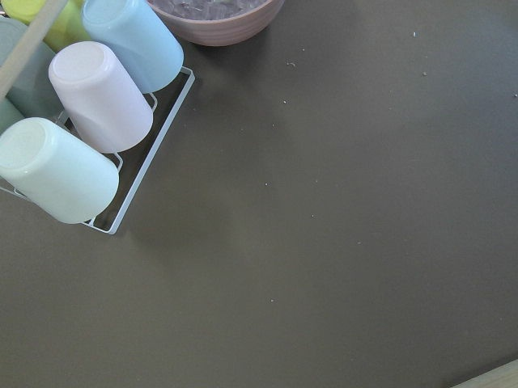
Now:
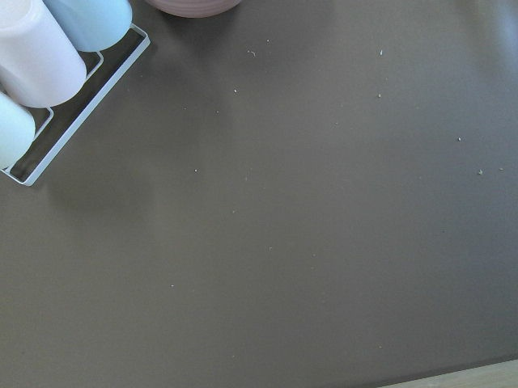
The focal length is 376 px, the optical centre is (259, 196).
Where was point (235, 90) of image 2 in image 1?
[285, 102]
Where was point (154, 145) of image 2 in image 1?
[221, 170]
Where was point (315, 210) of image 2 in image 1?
[393, 196]
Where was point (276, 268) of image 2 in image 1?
[370, 262]
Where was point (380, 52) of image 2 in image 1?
[413, 34]
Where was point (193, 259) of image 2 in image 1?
[285, 270]
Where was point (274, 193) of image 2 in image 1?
[348, 189]
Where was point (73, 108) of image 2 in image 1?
[137, 152]
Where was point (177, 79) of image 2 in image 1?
[228, 104]
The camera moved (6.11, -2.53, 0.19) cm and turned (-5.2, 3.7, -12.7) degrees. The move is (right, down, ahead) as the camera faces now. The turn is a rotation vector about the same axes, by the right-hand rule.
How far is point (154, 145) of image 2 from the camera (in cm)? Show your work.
Match in image 1: (221, 170)
Lens distortion: small
Corrected for the turn = (221, 170) rotated by (5.2, -3.7, 12.7) degrees = (207, 125)
Parallax in x = 207 − 154 = 53 px
Pixels from centre = 207 − 259 = -52 px
Depth = (focal length × move right − pixels from centre × move ahead) ÷ parallax = (376 × 6.11 − (-52) × 0.19) ÷ 53 = (2297.36 − (-9.88)) ÷ 53 = 2307.24 ÷ 53 = 43.5 cm
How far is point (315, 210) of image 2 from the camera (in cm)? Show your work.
Match in image 1: (393, 196)
Lens distortion: small
Corrected for the turn = (393, 196) rotated by (5.2, -3.7, 12.7) degrees = (367, 189)
Parallax in x = 367 − 315 = 52 px
Pixels from centre = 367 − 259 = 108 px
Depth = (focal length × move right − pixels from centre × move ahead) ÷ parallax = (376 × 6.11 − 108 × 0.19) ÷ 52 = (2297.36 − 20.52) ÷ 52 = 2276.84 ÷ 52 = 43.8 cm
